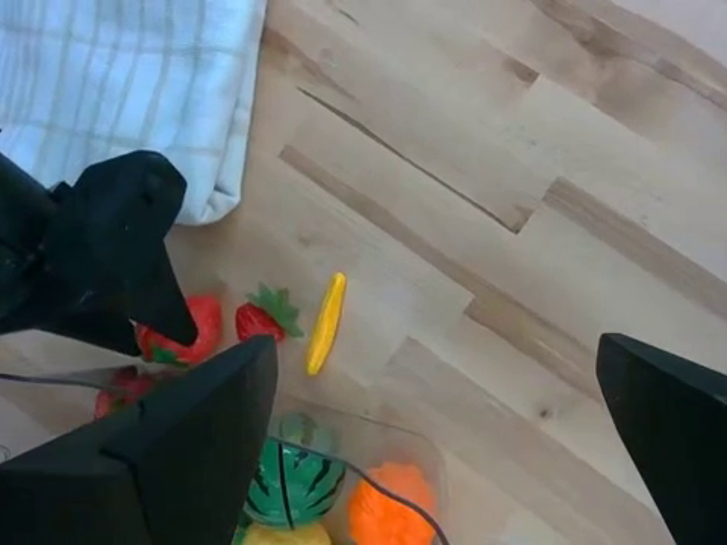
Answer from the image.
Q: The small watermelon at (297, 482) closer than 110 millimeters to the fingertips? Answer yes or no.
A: no
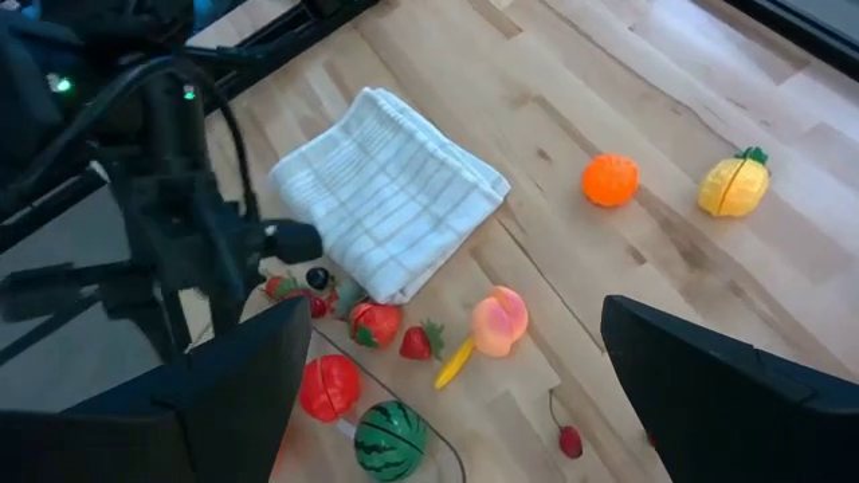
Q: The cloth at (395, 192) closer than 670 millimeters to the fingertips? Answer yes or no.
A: yes
